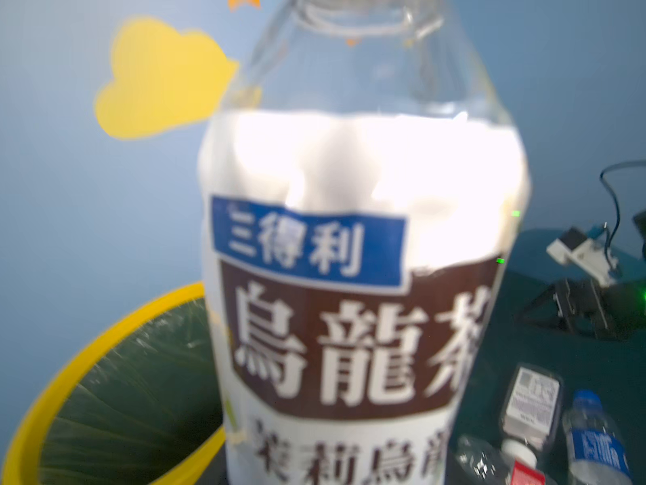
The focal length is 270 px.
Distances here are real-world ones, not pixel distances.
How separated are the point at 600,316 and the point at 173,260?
639 mm

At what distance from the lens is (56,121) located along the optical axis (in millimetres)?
366

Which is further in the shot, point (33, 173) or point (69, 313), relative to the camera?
point (69, 313)

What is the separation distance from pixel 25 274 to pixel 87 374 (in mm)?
205

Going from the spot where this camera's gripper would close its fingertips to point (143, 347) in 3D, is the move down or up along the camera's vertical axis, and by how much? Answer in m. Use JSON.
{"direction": "down", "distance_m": 0.073}

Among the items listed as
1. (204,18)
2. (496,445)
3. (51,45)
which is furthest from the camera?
(204,18)

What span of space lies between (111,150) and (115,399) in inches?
12.52

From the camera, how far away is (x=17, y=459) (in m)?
0.212

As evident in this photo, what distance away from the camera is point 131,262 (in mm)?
464

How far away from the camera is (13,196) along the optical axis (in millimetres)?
360

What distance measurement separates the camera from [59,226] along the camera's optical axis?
396mm

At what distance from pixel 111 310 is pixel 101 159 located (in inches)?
9.27

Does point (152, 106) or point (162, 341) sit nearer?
point (162, 341)

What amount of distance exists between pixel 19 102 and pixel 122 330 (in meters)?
0.286

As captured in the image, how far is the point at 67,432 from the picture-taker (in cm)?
26.3

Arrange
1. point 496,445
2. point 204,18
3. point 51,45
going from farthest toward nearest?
1. point 204,18
2. point 496,445
3. point 51,45

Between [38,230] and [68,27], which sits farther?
[38,230]

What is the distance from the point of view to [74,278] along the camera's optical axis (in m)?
0.424

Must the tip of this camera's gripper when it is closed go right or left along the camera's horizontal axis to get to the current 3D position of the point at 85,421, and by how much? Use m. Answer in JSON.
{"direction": "left", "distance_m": 0.259}

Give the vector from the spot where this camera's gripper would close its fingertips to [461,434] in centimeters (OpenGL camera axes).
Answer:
(21.5, -22.0, -30.8)

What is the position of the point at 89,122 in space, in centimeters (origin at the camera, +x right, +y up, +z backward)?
(-31.9, 15.1, -38.4)

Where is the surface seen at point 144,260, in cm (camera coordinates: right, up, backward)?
(-31.3, -3.0, -47.5)

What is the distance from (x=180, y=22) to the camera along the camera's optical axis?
408 millimetres

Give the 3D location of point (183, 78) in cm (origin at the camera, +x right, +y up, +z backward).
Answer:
(-21.1, 23.0, -43.1)

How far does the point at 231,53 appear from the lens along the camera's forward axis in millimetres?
453

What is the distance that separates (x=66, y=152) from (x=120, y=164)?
0.190ft

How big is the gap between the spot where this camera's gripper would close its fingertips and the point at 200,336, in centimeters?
35.4
